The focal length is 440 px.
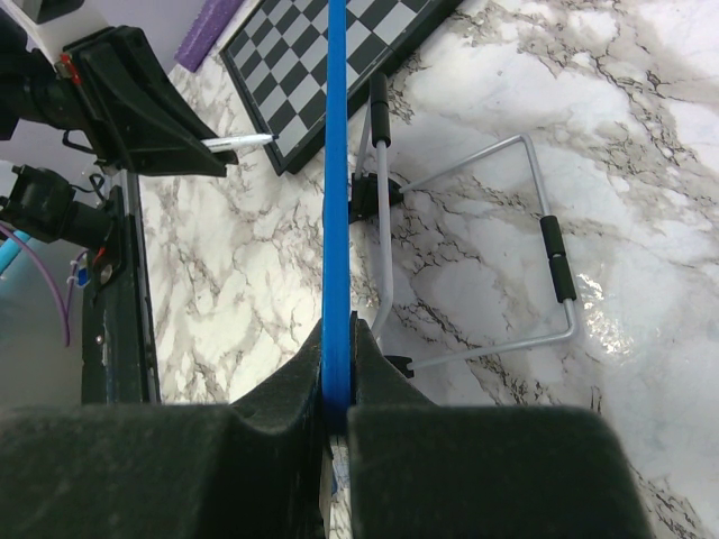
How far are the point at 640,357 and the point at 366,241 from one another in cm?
21.1

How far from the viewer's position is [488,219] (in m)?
0.306

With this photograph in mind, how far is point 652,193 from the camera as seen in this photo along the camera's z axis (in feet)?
0.817

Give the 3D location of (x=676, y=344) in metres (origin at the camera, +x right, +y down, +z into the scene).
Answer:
(0.158, 0.036, 0.220)

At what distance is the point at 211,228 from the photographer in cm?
52.3

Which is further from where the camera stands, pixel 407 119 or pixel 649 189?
pixel 407 119

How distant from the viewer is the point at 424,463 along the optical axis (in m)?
0.031

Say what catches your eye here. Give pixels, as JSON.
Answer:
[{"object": "wire stand", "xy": [471, 225]}]

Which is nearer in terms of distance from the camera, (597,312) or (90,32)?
(597,312)

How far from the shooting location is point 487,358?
0.274 meters

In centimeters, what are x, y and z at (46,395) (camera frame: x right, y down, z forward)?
(-46.4, 18.2, 64.0)

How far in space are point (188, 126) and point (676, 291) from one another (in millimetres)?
356

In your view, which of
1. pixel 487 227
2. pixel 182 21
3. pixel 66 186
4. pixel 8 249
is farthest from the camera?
pixel 8 249

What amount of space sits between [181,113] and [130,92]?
3.8cm

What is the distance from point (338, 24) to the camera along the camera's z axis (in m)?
0.149

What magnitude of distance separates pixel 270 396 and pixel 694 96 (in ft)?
0.979

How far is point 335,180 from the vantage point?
0.371 ft

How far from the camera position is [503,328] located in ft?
0.900
